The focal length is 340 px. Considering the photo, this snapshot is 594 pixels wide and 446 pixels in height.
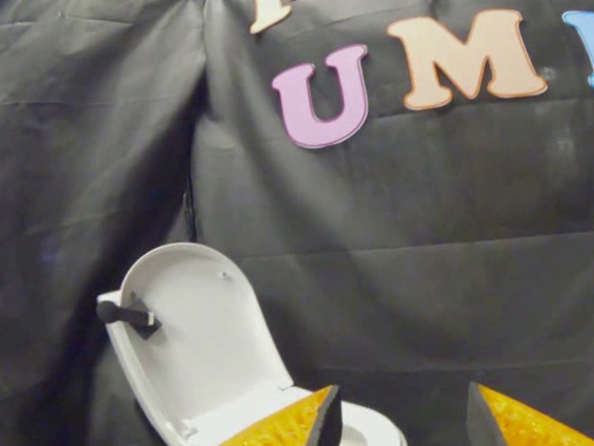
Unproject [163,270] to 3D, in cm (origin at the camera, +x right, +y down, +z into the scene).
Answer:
(-28.4, 10.0, 67.5)

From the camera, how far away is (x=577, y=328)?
21.79 inches

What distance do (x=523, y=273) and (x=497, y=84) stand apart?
0.499 metres

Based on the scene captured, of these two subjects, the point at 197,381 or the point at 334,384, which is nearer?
the point at 197,381

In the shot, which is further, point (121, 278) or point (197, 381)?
point (121, 278)

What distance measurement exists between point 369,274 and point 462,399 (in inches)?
17.93

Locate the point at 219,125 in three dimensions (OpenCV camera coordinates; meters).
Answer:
(-0.263, -0.349, 1.040)

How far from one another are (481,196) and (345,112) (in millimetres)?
401

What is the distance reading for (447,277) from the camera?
71.4 centimetres

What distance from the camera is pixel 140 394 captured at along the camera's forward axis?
0.577 metres

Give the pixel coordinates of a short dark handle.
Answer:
(127, 315)

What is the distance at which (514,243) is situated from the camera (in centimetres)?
63.6

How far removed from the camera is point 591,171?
1.744ft

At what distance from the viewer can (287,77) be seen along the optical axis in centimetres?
89.6

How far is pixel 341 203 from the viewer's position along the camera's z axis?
2.765 ft

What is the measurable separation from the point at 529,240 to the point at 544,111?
1.123 feet

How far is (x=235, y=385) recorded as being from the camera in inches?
27.97

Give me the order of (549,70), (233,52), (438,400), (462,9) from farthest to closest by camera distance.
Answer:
1. (233,52)
2. (438,400)
3. (462,9)
4. (549,70)
